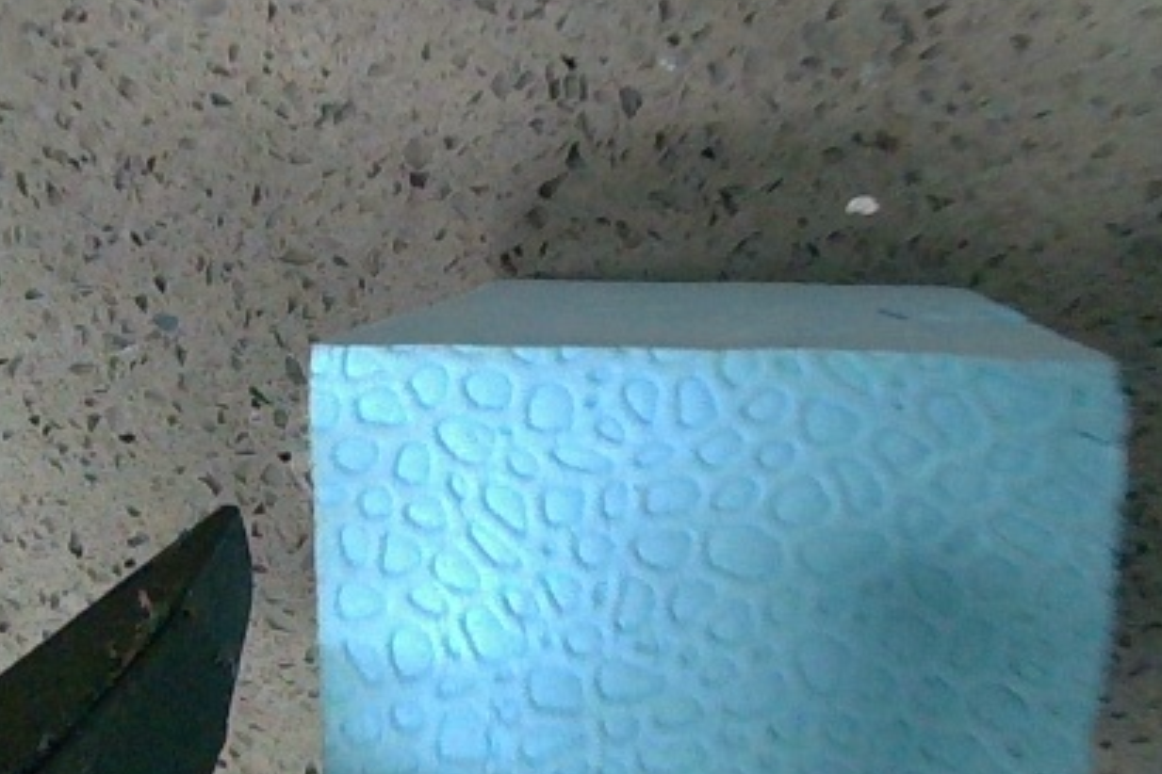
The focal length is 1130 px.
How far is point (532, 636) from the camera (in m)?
0.076
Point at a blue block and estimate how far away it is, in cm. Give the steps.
Position in the image: (719, 580)
Edge pixels: (320, 615), (1109, 615)
Size in pixels = 1109 - 320 = 789 px
Real size ≈ 5.2 cm
Distance = focal length × real size / size in pixels = 1130 × 5.2 / 789 = 7.4 cm
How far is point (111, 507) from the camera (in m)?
0.142
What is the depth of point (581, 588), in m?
0.075
